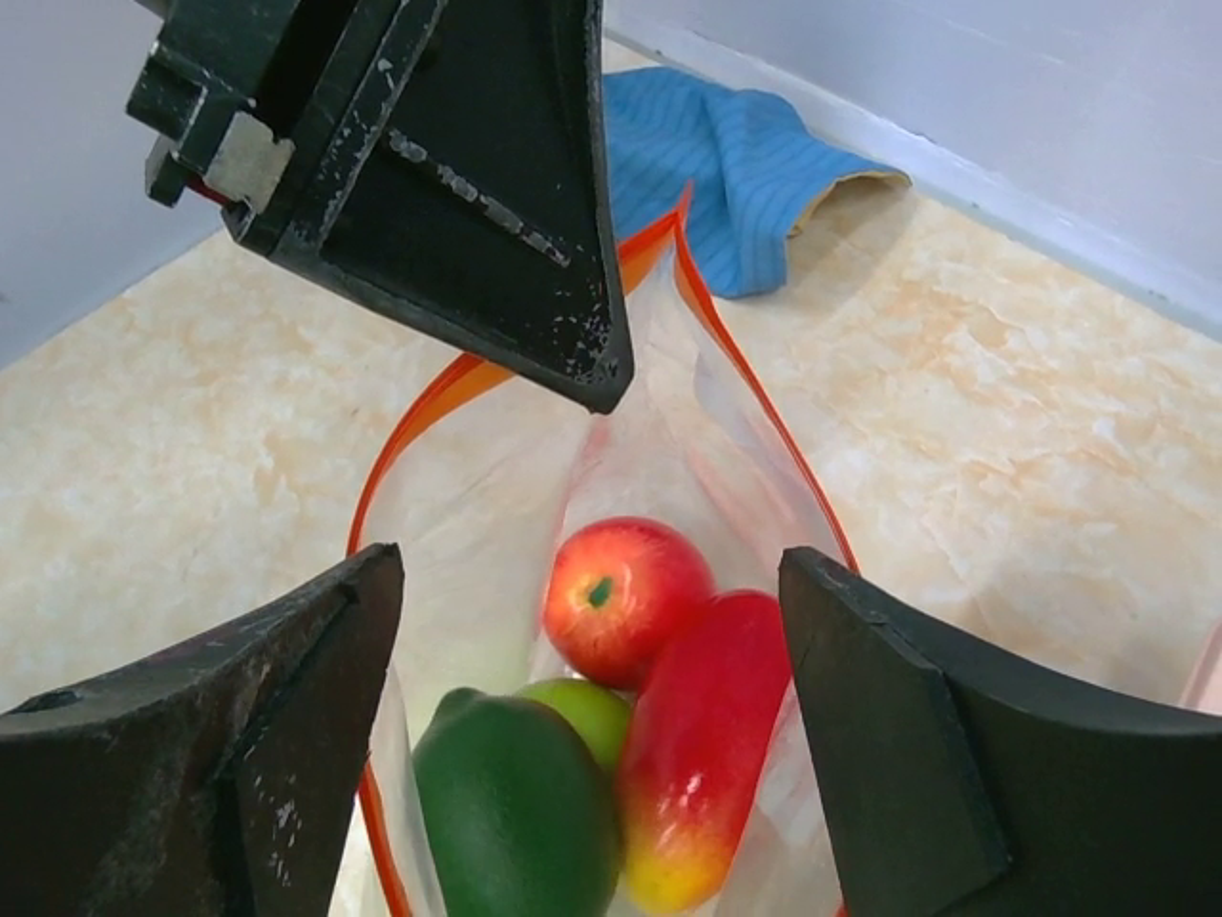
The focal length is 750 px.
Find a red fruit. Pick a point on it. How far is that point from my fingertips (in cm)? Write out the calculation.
Where the fingertips would meet: pixel (592, 566), depth ≈ 14.9 cm
Red fruit: pixel (631, 581), depth ≈ 30.9 cm
Ahead = object depth − fingertip depth = 30.9 − 14.9 = 16.0 cm
Right of the fingertips ≈ 1.2 cm
Down from the fingertips ≈ 2.8 cm
Straight-line distance = √(ahead² + right² + down²) = √(16.0² + 1.2² + 2.8²) = 16.3 cm
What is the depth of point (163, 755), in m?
0.07
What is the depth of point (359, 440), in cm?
44.6
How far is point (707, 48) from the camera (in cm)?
62.6
